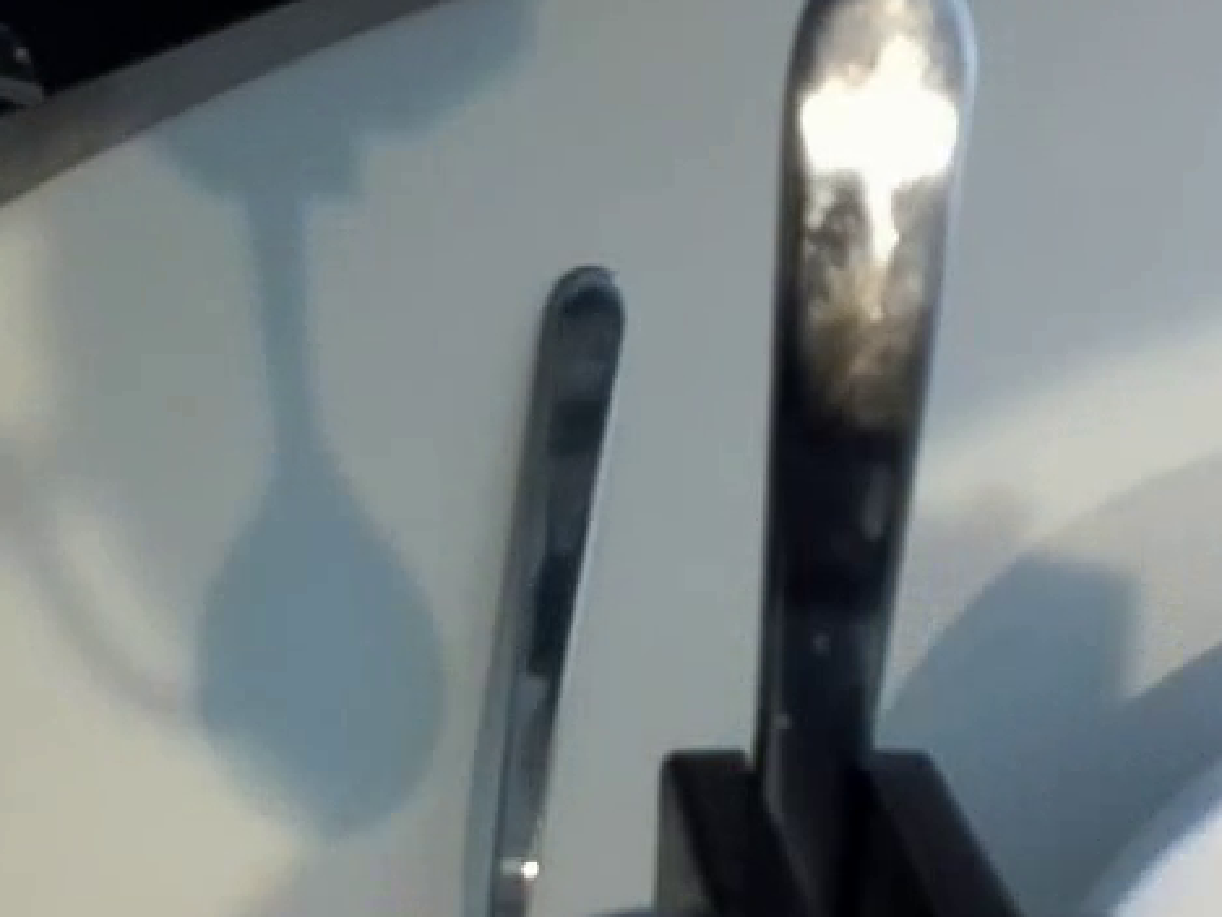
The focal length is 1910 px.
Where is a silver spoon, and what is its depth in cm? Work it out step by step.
Pixel: (879, 89)
Opposite edges: (773, 417), (918, 436)
Span in the image = sqrt((918 - 773)^2 + (436 - 417)^2) = 146 px
True span: about 1.1 cm
Depth = focal length * true span / span in the image = 1910 * 1.1 / 146 = 14.4 cm
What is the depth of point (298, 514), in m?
0.34
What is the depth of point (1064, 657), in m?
0.33
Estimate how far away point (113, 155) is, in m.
0.33
